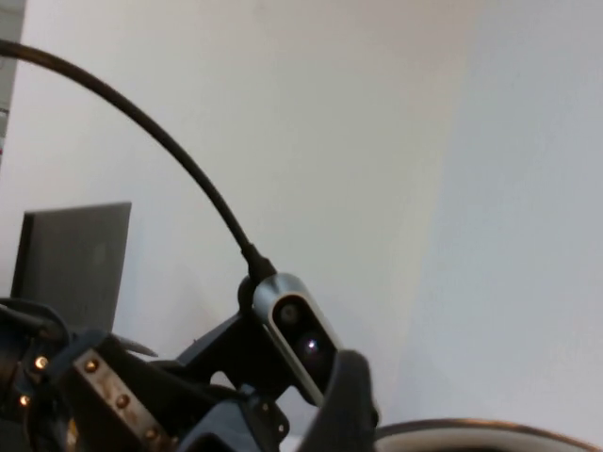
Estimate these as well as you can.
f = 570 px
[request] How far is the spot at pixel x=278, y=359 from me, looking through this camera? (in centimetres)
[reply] Approximately 26.6 centimetres.
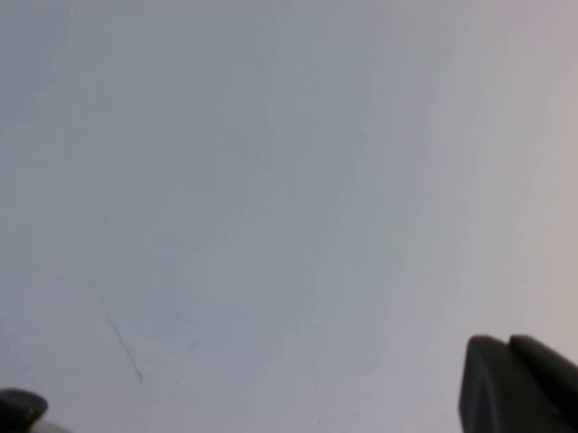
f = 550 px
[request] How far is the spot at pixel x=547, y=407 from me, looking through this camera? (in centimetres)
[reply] Approximately 8.7 centimetres.
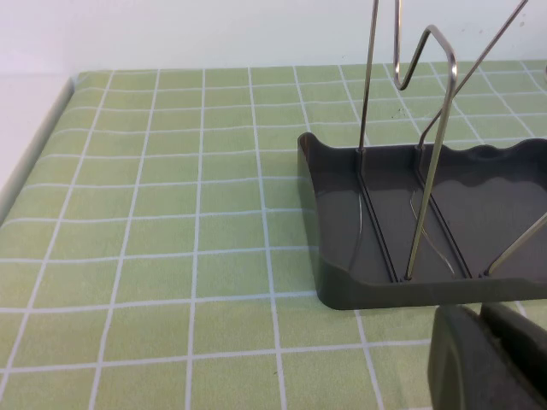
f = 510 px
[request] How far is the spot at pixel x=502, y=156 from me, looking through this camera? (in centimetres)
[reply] Approximately 44.5 centimetres.
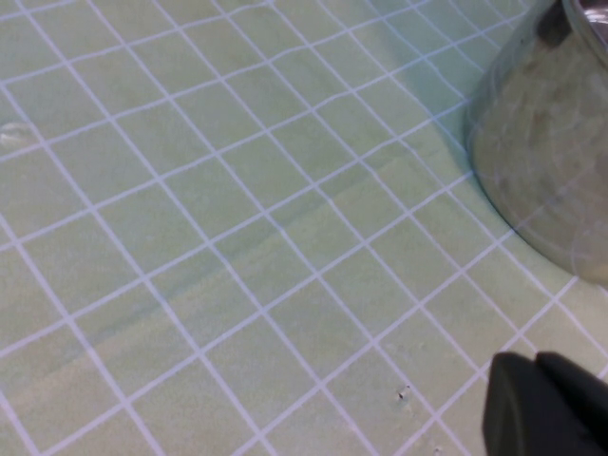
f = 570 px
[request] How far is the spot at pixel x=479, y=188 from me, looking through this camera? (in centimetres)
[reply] Approximately 38.1 centimetres.
